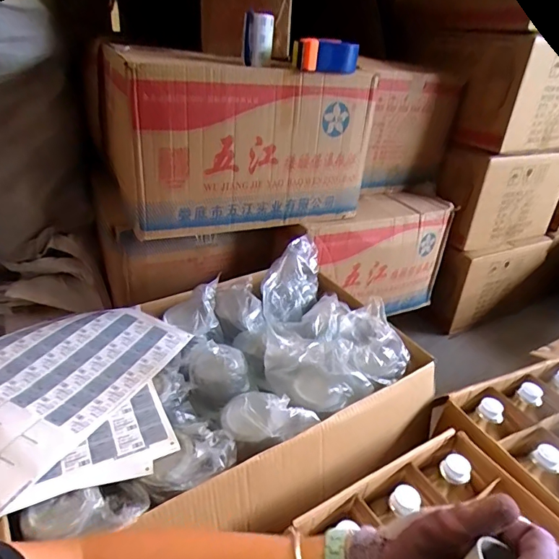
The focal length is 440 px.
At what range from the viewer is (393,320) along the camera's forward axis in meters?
1.559

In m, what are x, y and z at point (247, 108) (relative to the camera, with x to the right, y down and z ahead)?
(-0.066, -0.349, 0.899)

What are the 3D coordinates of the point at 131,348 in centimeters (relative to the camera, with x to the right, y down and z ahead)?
(-27.3, 12.8, 81.3)

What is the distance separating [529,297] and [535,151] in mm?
657

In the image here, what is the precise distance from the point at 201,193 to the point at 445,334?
1091 millimetres

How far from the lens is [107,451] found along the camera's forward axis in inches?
24.88

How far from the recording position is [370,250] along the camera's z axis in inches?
48.55

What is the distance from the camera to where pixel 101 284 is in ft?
4.266

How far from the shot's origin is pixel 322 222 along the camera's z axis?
112.5 cm

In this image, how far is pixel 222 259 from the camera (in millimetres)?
1166

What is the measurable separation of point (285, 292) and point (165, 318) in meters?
0.255

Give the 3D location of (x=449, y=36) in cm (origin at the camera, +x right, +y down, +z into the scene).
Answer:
(50.6, -72.3, 130.8)

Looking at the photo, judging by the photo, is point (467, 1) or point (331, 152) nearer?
point (331, 152)

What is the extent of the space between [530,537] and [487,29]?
4.489 ft

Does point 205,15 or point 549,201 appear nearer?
point 205,15

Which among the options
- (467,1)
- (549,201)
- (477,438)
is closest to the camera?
(477,438)

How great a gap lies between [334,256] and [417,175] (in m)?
0.547

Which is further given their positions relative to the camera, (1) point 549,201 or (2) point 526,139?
(1) point 549,201

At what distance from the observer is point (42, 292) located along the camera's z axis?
1.305m

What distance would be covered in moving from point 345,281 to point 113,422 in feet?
2.465

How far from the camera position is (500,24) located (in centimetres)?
122.1

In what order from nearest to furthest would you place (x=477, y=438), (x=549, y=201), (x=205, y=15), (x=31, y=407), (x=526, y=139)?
(x=31, y=407), (x=477, y=438), (x=205, y=15), (x=526, y=139), (x=549, y=201)

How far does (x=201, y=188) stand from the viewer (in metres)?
0.937
